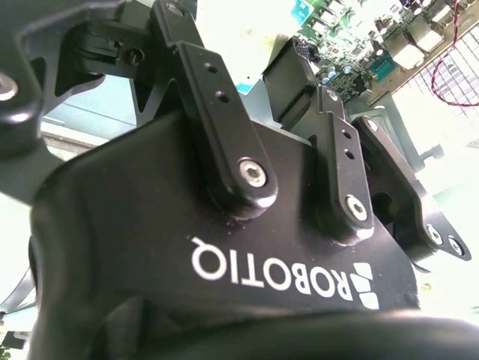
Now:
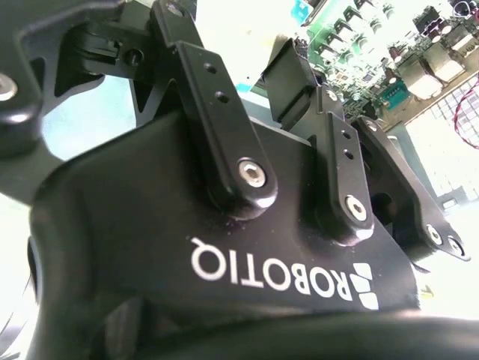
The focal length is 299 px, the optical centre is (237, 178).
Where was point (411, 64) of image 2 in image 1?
[396, 38]
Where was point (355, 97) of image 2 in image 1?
[346, 71]
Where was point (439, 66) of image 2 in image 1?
[421, 36]
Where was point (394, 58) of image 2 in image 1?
[380, 31]
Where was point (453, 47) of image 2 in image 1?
[433, 19]
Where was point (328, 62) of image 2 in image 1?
[320, 35]
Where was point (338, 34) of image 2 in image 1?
[328, 7]
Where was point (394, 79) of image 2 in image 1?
[381, 51]
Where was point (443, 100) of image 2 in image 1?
[425, 68]
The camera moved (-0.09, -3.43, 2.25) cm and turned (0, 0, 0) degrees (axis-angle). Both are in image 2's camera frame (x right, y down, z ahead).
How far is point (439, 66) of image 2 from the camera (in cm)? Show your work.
In image 1: (421, 36)
Lens distortion: small
Without the rotation = (421, 36) rotated by (0, 0, 0) degrees = (421, 36)
Shift in y = 36 - 66 = -30 px
Pixels from centre = 36 - 178 = -142 px
Depth = (focal length * move down - pixels from centre * move ahead) / shift = (299 * (-3.43) - (-142) * 2.25) / (-30) = (-1025.57 - (-319.5)) / (-30) = -706.07 / (-30) = 23.5 cm
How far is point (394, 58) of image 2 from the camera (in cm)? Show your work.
In image 1: (380, 31)
Lens distortion: small
Without the rotation = (380, 31) rotated by (0, 0, 0) degrees = (380, 31)
Shift in y = 31 - 58 = -27 px
Pixels from centre = 31 - 178 = -147 px
Depth = (focal length * move down - pixels from centre * move ahead) / shift = (299 * (-3.43) - (-147) * 2.25) / (-27) = (-1025.57 - (-330.75)) / (-27) = -694.82 / (-27) = 25.7 cm
